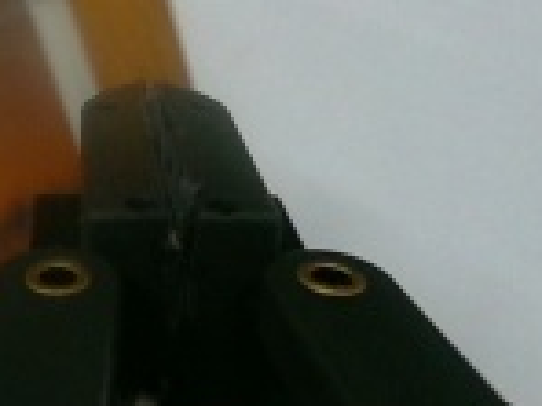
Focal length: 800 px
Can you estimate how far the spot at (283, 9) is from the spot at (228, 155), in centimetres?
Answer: Somewhere around 18.6 cm.
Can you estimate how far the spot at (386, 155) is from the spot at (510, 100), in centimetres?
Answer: Somewhere around 4.6 cm.
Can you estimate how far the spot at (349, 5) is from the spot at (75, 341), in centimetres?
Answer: Somewhere around 22.6 cm.
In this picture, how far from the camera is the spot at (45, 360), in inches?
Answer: It's about 2.4 in away.
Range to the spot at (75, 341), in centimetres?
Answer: About 6.3 cm.
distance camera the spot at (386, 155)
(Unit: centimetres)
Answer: Roughly 24.0 cm from the viewpoint.
